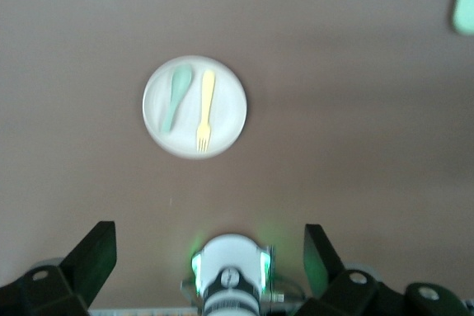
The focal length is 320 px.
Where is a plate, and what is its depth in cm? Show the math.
Pixel: (229, 99)
Opposite edges: (143, 107), (246, 107)
Size in the image = 246 - 143 = 103 px
Real size: about 20.2 cm
Distance = focal length * real size / size in the image = 320 * 20.2 / 103 = 62.8 cm
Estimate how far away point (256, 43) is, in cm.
59.2
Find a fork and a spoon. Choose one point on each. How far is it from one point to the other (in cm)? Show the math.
Fork: at (208, 77), depth: about 60.6 cm
Spoon: at (181, 80), depth: about 60.1 cm
Difference across the image: about 5.1 cm
Depth difference = 60.6 - 60.1 = 0.5 cm
Straight-line distance = sqrt(difference across the image^2 + depth difference^2) = sqrt(5.1^2 + 0.5^2) = 5.1 cm
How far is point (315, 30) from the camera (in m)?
0.583
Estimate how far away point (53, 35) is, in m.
0.583
